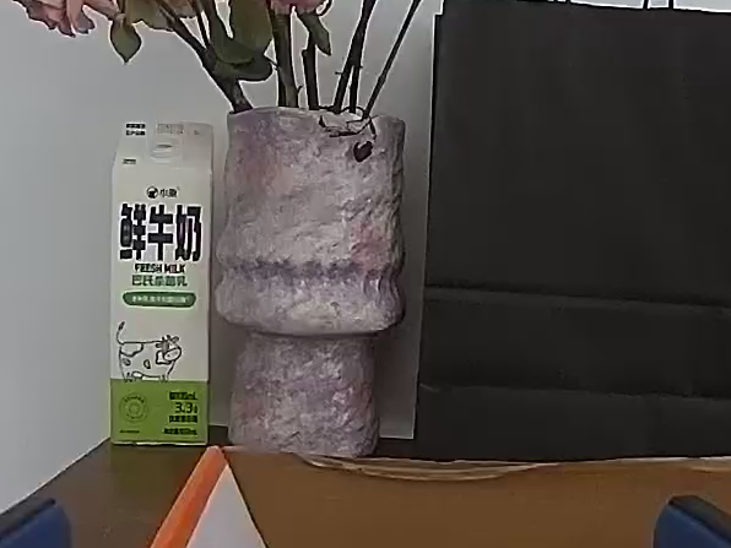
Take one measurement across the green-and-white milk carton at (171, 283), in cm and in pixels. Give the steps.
Real size: about 7.2 cm
Edges: (111, 283), (209, 284)
Size in the image = sqrt((209 - 111)^2 + (284 - 283)^2) = 98 px
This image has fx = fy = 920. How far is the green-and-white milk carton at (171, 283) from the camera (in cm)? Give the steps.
Depth = focal length * real size / size in the image = 920 * 7.2 / 98 = 67.6 cm
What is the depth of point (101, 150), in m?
0.747
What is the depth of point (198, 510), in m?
0.341
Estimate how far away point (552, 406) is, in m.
0.607
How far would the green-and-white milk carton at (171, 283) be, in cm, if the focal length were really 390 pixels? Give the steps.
Depth = focal length * real size / size in the image = 390 * 7.2 / 98 = 28.7 cm
